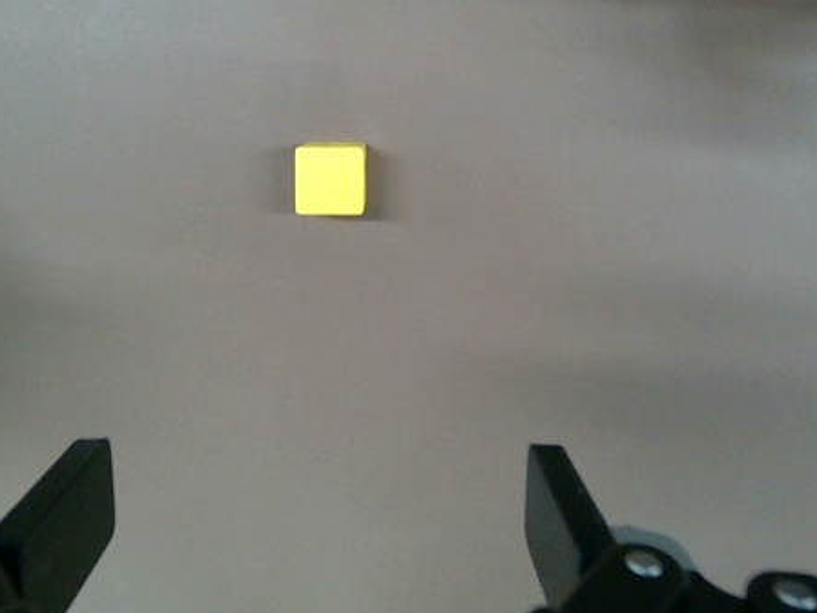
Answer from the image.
Only counting the approach direction, the yellow block at column 329, row 166 is forward of the fingertip plane by 35.5 cm.
The end-effector-frame vertical offset from the gripper line to the yellow block at column 329, row 166 comes out to 4.7 cm up.
